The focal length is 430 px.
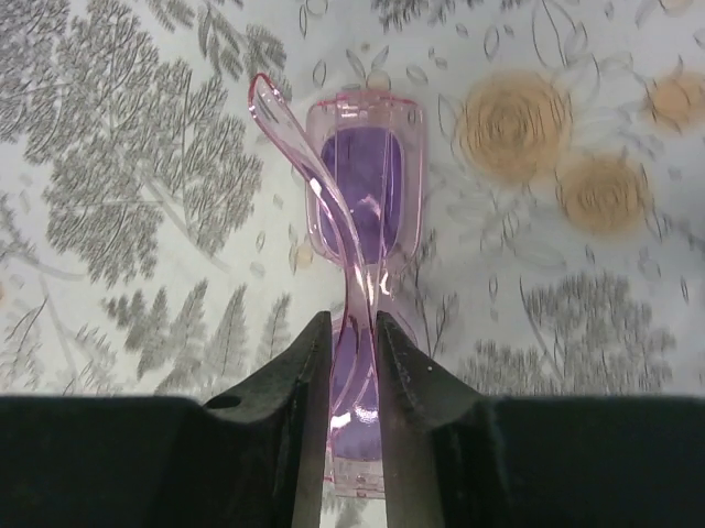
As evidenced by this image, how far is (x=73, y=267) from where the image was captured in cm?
19.6

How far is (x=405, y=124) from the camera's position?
0.530 feet

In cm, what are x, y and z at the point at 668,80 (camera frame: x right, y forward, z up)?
(10.7, 14.6, 6.4)

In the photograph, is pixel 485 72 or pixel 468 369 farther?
pixel 468 369

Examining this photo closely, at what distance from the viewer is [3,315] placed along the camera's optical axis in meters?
0.21

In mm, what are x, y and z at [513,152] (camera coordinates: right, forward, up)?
(58, 158, 43)

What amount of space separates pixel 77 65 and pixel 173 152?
5.3 cm

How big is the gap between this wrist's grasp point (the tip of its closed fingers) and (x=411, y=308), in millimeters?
36

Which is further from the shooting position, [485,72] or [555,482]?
[485,72]

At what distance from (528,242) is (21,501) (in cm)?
16.3

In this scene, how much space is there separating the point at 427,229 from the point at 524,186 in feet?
0.13

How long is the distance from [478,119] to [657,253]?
0.08 m

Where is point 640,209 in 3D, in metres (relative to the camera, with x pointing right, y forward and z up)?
(0.103, 0.156, 0.022)

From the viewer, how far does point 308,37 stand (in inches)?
6.31

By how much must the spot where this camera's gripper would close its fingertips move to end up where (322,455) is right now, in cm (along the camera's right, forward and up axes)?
(-0.7, -3.5, -3.0)

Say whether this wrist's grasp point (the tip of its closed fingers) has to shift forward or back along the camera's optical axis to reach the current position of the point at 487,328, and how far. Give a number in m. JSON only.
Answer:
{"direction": "forward", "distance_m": 0.024}

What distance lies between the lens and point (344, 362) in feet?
0.60

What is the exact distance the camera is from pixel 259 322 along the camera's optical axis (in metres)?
0.19

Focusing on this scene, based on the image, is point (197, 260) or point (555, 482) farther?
point (197, 260)

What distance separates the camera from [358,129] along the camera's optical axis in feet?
0.54

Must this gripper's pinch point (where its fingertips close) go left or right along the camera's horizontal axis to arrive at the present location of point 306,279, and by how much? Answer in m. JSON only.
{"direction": "left", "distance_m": 0.019}

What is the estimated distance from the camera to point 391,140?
163mm

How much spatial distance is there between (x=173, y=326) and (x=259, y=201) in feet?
0.23

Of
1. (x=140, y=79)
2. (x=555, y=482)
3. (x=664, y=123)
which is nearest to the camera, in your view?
(x=555, y=482)

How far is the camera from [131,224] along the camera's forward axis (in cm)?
18.7

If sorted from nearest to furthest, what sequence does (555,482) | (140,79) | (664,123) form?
(555,482)
(664,123)
(140,79)
